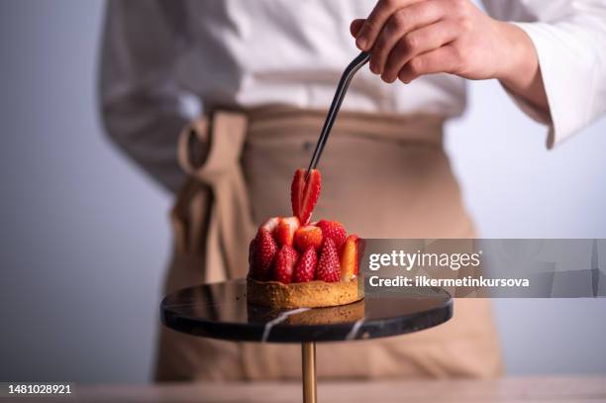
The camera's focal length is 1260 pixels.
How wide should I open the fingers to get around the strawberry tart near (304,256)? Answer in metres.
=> 0.076
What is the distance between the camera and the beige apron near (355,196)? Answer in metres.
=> 1.123
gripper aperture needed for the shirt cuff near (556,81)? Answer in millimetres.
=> 91
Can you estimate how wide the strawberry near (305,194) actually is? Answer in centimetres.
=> 2.1
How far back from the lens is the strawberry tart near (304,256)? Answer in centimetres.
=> 86.3
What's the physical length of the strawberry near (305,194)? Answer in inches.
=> 1.6
